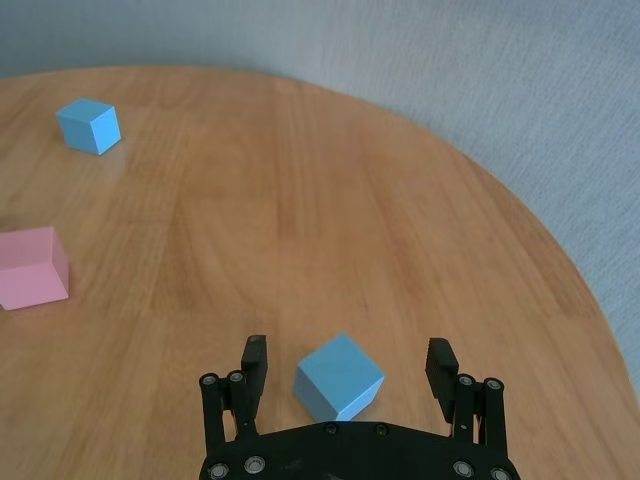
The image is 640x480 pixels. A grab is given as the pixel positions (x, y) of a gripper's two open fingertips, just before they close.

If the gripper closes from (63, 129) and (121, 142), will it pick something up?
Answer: Yes

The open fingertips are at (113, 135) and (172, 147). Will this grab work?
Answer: No

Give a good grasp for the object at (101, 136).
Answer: [[50, 156], [129, 118]]

